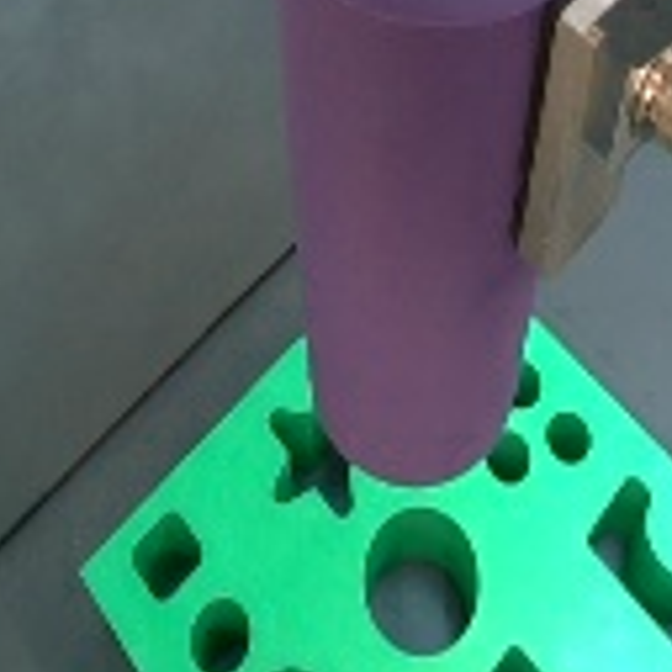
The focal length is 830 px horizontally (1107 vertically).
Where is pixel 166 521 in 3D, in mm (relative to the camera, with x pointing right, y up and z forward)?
(-79, -65, 401)

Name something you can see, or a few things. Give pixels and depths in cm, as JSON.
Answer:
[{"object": "purple cylinder", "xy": [431, 119], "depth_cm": 11.0}]

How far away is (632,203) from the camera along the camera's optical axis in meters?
0.523

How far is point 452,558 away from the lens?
0.411 metres

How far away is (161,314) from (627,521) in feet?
0.869

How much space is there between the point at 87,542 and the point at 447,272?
35.9 centimetres

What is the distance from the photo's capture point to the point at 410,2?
10.1 cm

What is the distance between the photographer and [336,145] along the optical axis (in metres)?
0.120

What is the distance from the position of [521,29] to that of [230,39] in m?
0.397

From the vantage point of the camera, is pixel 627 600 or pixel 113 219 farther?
pixel 113 219

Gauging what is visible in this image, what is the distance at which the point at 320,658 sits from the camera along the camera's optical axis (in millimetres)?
367

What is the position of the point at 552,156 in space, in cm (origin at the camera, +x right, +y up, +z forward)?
(3.1, 1.9, 11.6)

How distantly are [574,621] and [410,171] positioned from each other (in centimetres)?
29.1

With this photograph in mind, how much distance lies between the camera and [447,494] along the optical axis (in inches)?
15.55

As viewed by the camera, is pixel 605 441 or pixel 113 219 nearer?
pixel 605 441

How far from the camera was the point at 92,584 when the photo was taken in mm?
385

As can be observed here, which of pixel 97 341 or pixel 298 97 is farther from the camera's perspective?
pixel 97 341

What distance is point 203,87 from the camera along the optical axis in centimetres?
47.3
